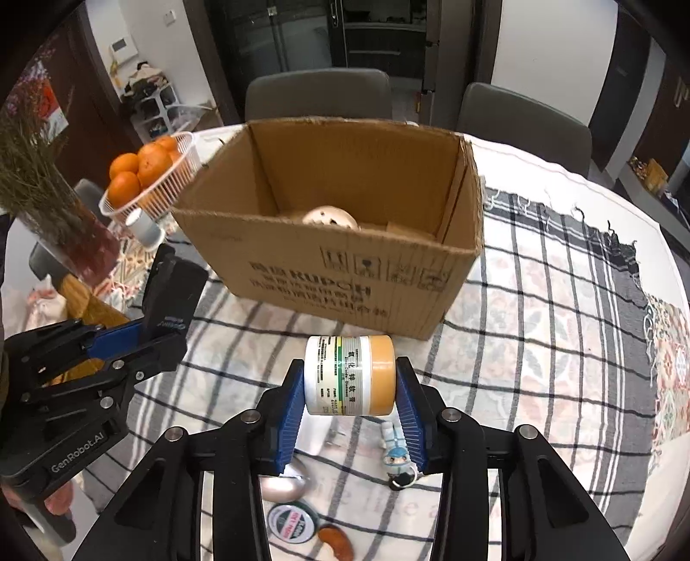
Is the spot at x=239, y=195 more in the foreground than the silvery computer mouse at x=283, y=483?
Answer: no
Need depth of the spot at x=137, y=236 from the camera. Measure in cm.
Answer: 32.7 cm
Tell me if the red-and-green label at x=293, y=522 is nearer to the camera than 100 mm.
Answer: no
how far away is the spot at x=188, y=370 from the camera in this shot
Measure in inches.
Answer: 10.5 in
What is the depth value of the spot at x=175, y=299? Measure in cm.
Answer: 12.5 cm
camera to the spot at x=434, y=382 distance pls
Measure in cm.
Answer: 24.5 cm
